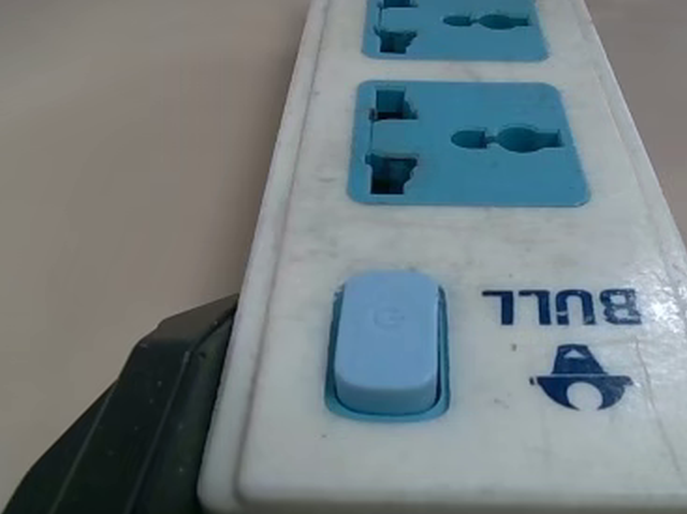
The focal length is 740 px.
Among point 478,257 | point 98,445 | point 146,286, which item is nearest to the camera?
point 98,445

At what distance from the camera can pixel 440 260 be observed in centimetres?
9.0

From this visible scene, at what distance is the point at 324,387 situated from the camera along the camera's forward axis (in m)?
0.076

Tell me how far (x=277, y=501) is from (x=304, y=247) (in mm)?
35

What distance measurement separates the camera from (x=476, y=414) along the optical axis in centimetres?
7.4

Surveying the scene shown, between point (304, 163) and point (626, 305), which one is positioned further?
point (304, 163)

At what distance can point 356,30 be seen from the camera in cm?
13.8

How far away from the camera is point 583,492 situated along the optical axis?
67 millimetres

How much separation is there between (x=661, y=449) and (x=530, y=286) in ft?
0.079

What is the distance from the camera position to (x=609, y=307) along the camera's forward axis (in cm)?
8.3

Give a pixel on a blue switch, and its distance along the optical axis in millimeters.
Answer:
(390, 344), 76 millimeters

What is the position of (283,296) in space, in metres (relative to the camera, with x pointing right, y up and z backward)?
(-0.007, -0.005, -0.087)

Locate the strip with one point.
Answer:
(472, 215)

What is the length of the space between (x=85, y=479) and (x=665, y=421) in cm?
5.5

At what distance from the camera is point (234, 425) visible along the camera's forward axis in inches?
2.92

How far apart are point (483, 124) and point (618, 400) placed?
0.171ft

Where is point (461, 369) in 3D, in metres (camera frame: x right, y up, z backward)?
(0.013, -0.012, -0.078)

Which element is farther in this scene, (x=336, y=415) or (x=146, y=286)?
(x=146, y=286)

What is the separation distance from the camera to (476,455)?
0.231ft
